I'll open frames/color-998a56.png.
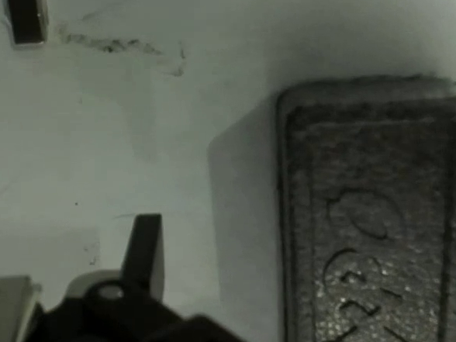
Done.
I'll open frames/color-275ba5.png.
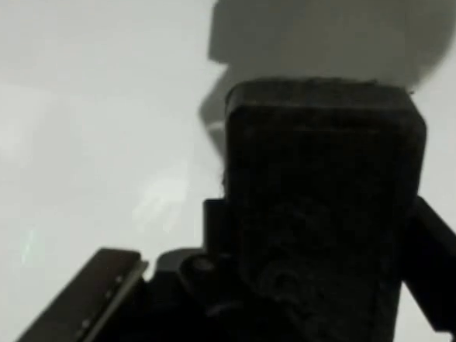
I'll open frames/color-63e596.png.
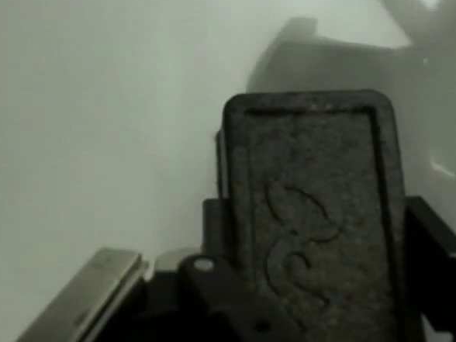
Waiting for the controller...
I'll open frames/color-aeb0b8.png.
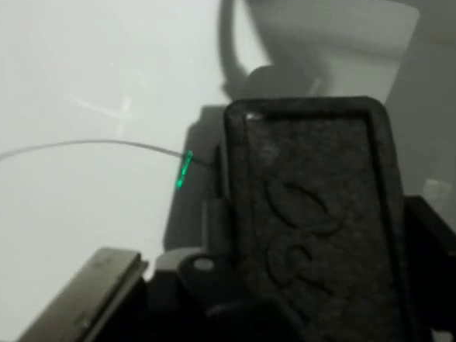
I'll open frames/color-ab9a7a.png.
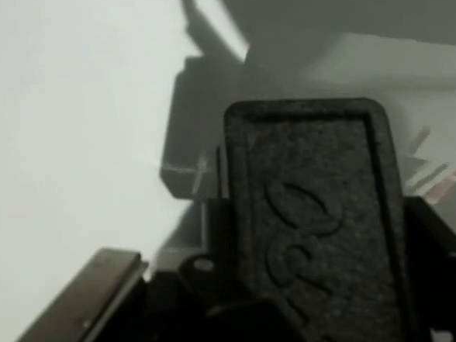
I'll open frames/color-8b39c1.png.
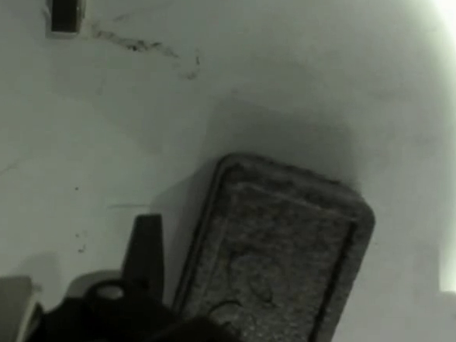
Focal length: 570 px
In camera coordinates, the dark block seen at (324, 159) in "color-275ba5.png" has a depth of 152 mm.
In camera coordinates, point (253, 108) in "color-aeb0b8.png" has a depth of 173 mm.
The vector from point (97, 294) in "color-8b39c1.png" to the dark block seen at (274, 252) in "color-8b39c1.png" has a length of 92 mm.
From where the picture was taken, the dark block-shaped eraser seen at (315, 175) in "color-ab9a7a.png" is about 161 mm away.
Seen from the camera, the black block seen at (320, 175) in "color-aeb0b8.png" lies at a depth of 166 mm.
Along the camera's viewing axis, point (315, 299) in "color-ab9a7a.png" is 144 mm out.
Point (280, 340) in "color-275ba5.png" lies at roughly 92 mm from the camera.
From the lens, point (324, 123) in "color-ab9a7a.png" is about 170 mm away.
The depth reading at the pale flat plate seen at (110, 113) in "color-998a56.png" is 188 mm.
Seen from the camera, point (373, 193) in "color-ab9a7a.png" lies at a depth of 160 mm.
